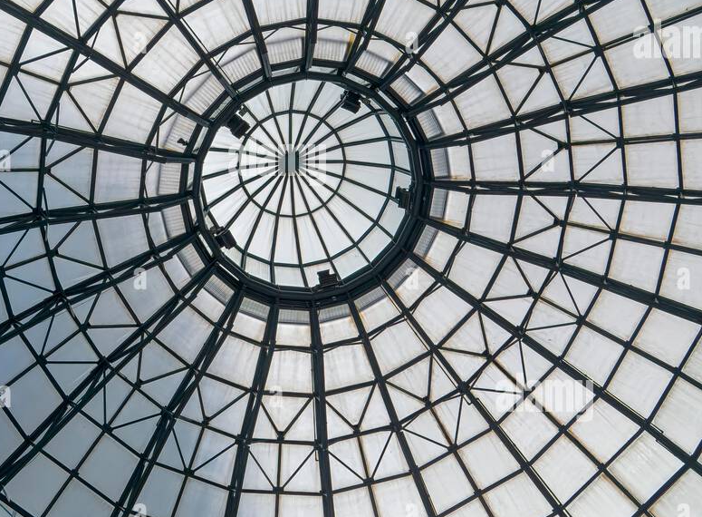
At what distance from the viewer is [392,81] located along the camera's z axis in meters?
28.4

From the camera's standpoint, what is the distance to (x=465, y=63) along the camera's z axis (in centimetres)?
2841

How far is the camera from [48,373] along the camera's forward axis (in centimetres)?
2737

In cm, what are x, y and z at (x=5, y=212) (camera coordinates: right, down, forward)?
(-1236, -162, 2579)

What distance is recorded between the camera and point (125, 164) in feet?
90.2

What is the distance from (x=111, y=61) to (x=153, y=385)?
12.6 meters

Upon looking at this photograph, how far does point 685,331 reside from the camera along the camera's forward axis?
28.5 meters

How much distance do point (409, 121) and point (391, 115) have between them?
0.74 metres

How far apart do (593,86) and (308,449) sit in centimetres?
1787

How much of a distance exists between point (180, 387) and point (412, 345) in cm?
941

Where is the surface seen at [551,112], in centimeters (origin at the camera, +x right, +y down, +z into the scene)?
(722, -535, 2779)

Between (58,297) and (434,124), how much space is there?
15677 mm

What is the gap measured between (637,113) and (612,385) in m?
10.2

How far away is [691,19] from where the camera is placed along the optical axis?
82.5 feet

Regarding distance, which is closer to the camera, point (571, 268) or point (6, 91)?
point (6, 91)

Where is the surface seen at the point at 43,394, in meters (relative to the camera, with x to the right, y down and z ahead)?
(-11.49, 5.06, 27.42)

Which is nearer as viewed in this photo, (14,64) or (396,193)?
(14,64)

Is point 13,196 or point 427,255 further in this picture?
point 427,255

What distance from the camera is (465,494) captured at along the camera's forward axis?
102ft

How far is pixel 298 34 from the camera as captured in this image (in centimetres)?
2789

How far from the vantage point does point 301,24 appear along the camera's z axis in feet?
89.7
